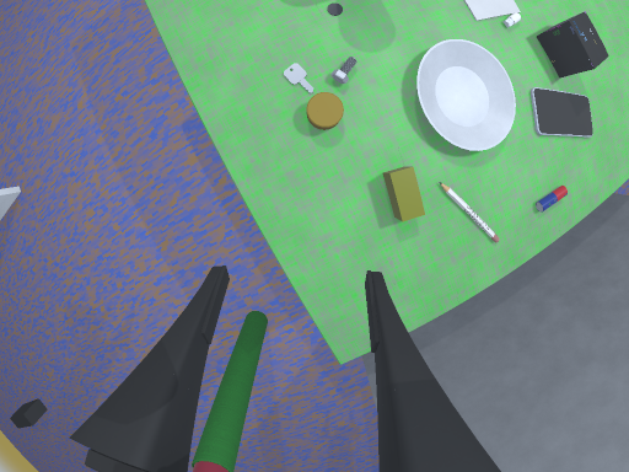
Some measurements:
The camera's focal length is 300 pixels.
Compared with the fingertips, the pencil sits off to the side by 21.2 cm right.
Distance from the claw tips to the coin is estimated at 36.5 cm.
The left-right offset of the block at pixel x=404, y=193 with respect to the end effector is 10.5 cm right.
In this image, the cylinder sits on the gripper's right.
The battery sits 44.7 cm from the gripper's fingertips.
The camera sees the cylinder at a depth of 32.1 cm.
